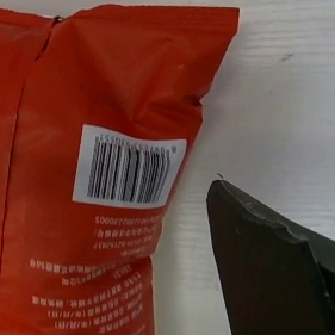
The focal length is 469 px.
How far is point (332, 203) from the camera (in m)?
0.247
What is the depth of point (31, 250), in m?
0.197
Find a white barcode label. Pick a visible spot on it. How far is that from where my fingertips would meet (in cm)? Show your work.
Where the fingertips would meet: at (81, 190), depth ≈ 14.9 cm
White barcode label: at (130, 167), depth ≈ 20.0 cm
Ahead = object depth − fingertip depth = 20.0 − 14.9 = 5.1 cm
Right of the fingertips ≈ 1.9 cm
Down from the fingertips ≈ -0.4 cm
Distance = √(ahead² + right² + down²) = √(5.1² + 1.9² + (-0.4)²) = 5.5 cm
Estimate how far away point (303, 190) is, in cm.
25.1
